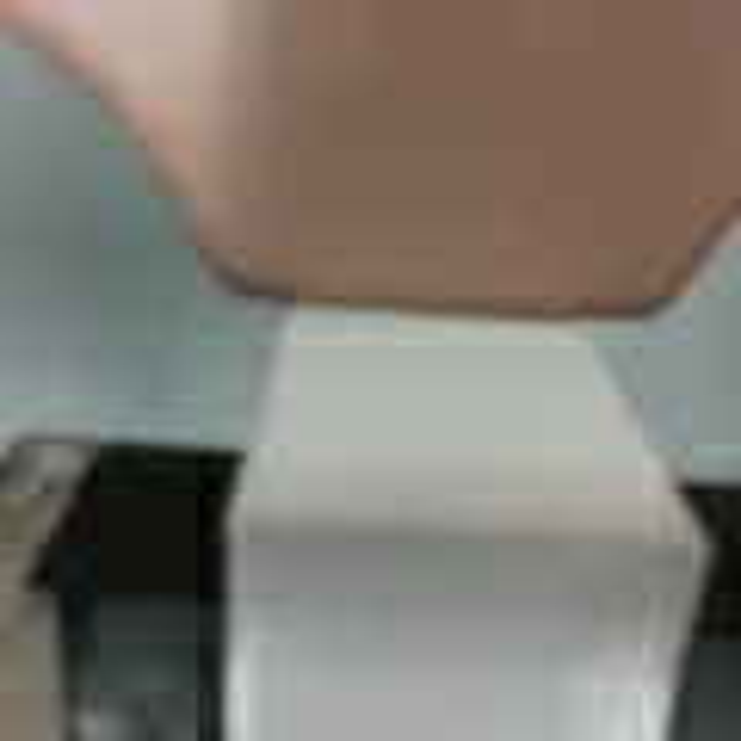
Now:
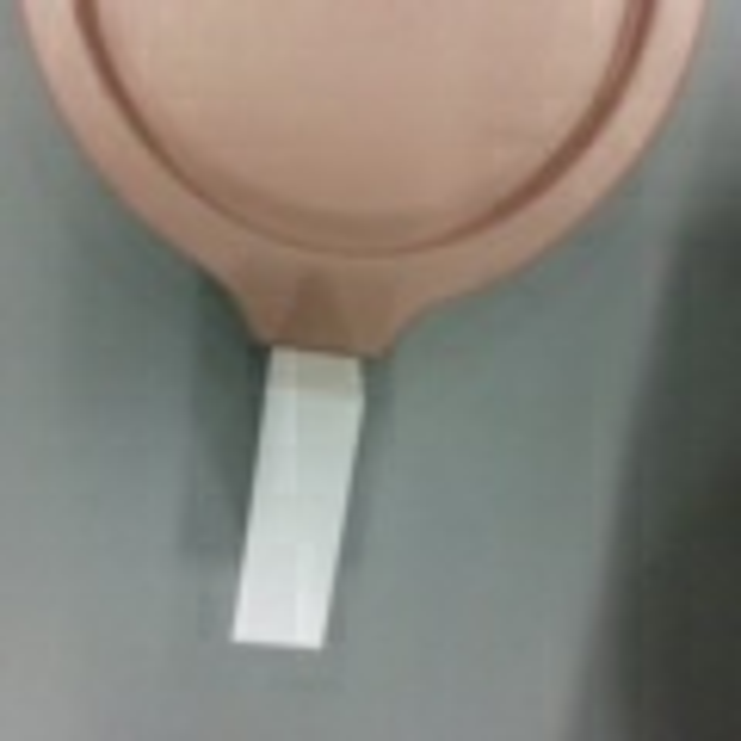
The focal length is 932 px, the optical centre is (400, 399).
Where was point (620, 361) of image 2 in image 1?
out of view
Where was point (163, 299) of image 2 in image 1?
out of view
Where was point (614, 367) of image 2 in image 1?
out of view
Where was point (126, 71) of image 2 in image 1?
out of view
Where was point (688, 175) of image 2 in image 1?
out of view
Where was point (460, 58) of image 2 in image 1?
out of view
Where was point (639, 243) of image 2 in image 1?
out of view
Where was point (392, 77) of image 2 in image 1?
out of view
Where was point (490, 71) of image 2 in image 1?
out of view
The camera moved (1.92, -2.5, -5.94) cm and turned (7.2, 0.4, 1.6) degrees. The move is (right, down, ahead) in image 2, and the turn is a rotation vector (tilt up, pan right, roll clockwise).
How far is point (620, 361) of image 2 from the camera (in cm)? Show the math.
In image 1: out of view, so can't triangulate
Estimated depth: about 23.1 cm
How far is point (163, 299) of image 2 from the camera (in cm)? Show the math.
In image 1: out of view, so can't triangulate
Estimated depth: about 21.8 cm
